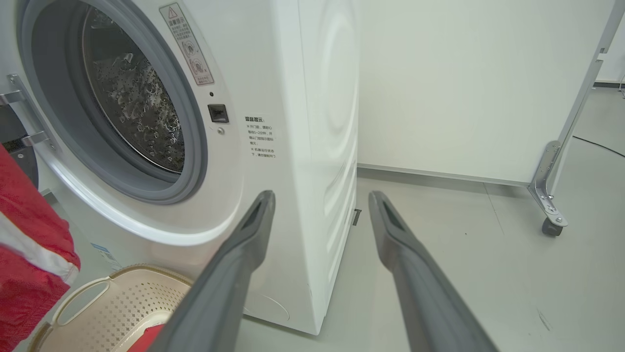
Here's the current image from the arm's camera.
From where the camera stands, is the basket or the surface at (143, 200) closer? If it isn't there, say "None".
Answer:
surface at (143, 200)
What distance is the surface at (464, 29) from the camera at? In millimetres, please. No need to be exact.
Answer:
616
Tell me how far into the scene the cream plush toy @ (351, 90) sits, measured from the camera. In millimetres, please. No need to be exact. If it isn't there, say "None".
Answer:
None
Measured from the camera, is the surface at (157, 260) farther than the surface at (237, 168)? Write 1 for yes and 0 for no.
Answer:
1
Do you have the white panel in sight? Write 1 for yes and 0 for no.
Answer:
1
